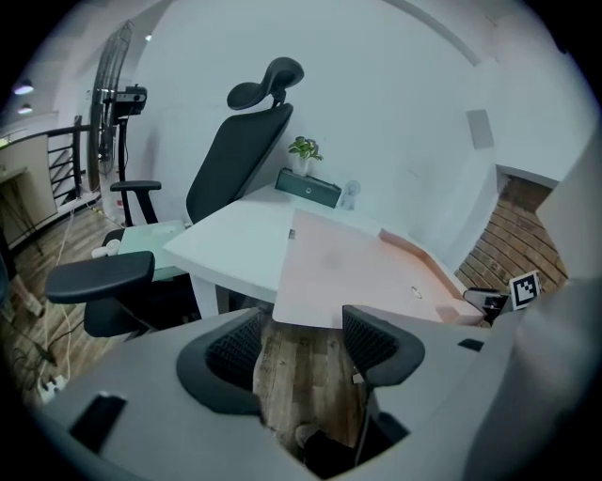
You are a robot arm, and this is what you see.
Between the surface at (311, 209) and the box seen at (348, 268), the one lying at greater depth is the surface at (311, 209).
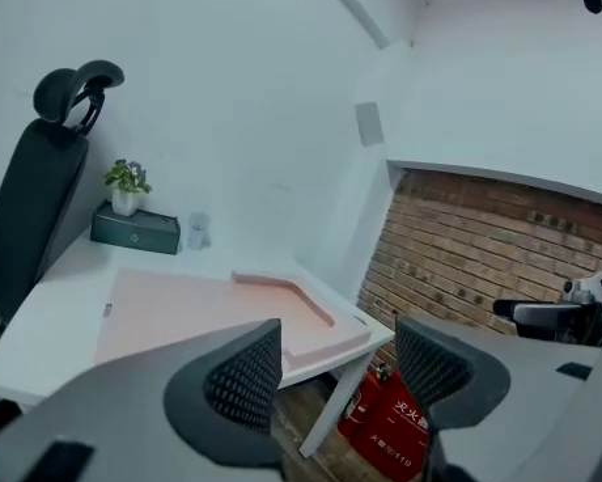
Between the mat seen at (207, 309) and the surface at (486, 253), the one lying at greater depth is the surface at (486, 253).
